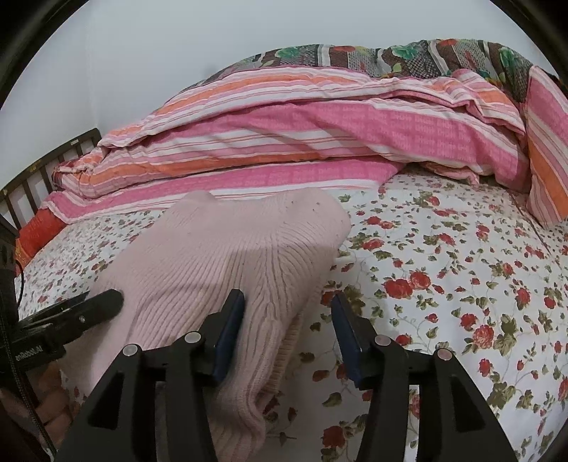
Prompt: How far does the point at (354, 373) lie from the point of view of this shot?
[A] 36 mm
[B] 11 mm
[C] 67 mm
[D] 20 mm
Response: C

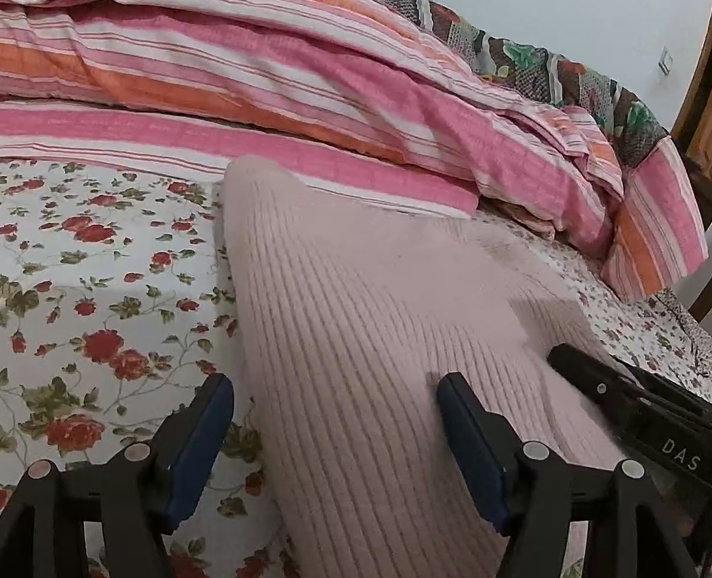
Prompt: How far does the point at (347, 337) lie from the point of view of this shot?
[A] 248 mm
[B] 349 mm
[C] 125 mm
[D] 176 mm
Response: C

